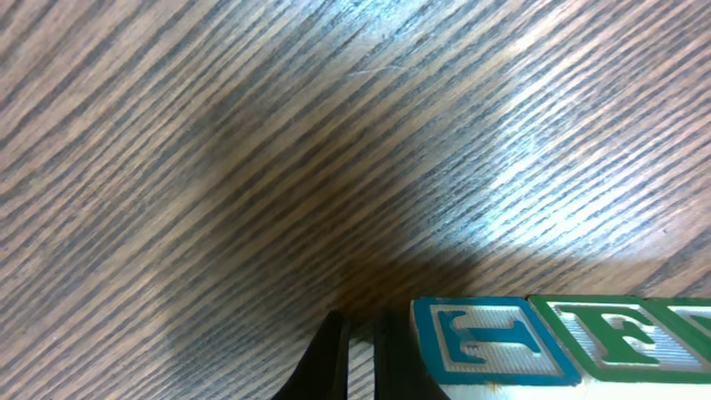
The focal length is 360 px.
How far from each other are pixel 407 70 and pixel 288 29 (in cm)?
2.7

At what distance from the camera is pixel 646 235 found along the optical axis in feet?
0.29

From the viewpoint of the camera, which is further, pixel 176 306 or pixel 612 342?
pixel 176 306

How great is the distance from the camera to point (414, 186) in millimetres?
86

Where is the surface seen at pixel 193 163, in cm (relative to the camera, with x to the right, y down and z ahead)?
(-3.9, -0.9, 8.5)

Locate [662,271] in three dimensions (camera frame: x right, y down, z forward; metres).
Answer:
(0.077, 0.018, 0.090)

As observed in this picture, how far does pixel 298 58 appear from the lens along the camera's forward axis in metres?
0.08

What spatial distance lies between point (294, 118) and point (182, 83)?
26 millimetres

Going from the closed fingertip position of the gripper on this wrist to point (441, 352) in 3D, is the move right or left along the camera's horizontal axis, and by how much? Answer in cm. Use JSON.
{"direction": "right", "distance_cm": 1.8}

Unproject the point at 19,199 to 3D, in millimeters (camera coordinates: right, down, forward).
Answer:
(-84, 0, 89)

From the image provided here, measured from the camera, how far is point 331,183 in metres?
0.09

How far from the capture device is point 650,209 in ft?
0.28

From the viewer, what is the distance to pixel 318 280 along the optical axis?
94 mm

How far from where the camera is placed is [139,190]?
88 mm

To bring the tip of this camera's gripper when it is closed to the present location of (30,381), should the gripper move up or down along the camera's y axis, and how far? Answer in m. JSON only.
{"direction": "down", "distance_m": 0.020}

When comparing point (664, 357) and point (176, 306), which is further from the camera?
point (176, 306)

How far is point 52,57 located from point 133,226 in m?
0.04

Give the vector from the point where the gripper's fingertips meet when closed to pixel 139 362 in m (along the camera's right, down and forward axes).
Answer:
(-0.062, 0.013, 0.008)

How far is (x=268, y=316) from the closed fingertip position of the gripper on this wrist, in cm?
2.3

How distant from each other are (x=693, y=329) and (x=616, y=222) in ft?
0.09

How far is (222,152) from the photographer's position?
0.08 meters

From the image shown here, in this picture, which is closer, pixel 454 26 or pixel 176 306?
pixel 454 26

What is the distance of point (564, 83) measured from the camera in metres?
0.08

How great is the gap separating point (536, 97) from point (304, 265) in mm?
67

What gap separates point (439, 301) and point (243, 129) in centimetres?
6.3
